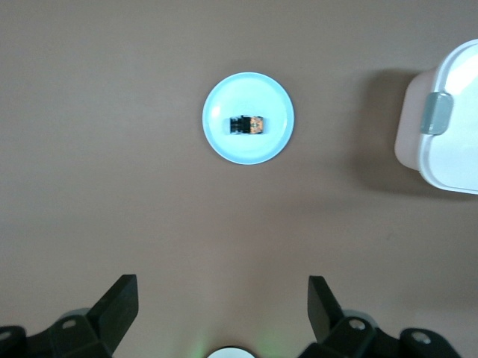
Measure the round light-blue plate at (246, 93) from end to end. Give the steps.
Real span ≈ 18.5 cm
Edge pixels: (248, 72), (248, 164)
Span in pixels = 164 - 72 = 92 px
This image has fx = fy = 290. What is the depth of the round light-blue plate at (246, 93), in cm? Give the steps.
Depth = focal length × real span / span in pixels = 290 × 18.5 / 92 = 58.3 cm
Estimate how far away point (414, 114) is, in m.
0.527
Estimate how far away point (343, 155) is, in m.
0.621
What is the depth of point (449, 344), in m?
0.094
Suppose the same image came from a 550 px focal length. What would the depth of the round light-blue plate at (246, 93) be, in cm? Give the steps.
Depth = focal length × real span / span in pixels = 550 × 18.5 / 92 = 110.6 cm
